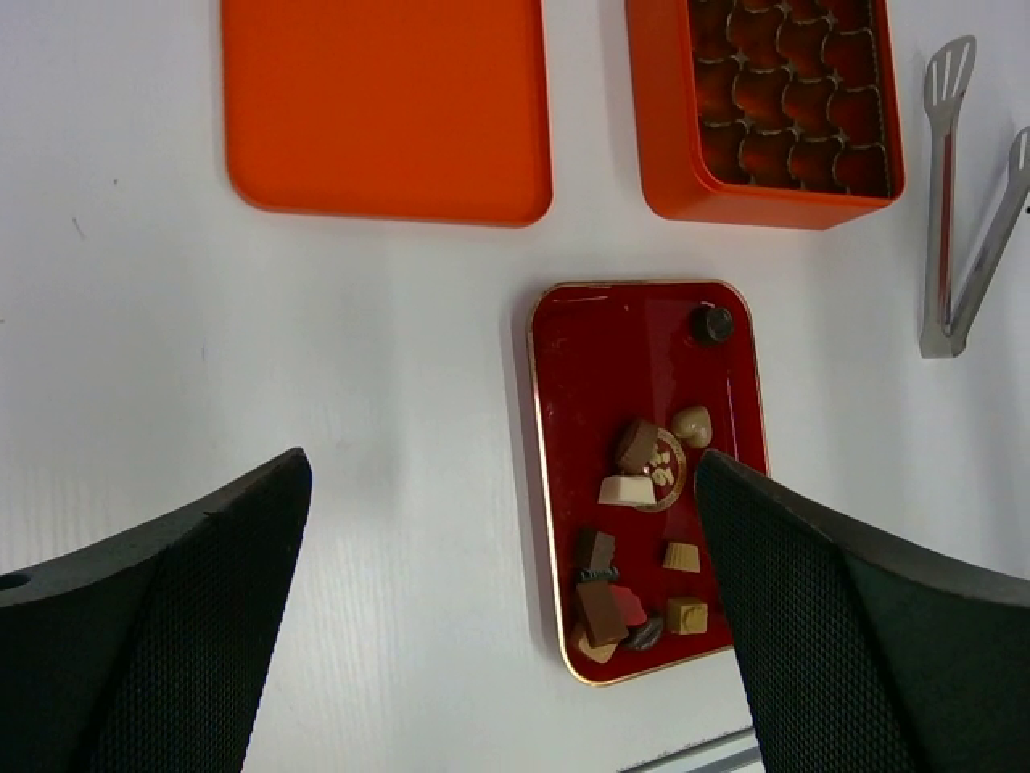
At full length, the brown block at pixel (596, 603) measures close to 3.5 cm.
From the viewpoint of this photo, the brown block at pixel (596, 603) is 36.7 cm away.
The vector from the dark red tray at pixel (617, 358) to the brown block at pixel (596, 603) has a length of 15.0 cm.
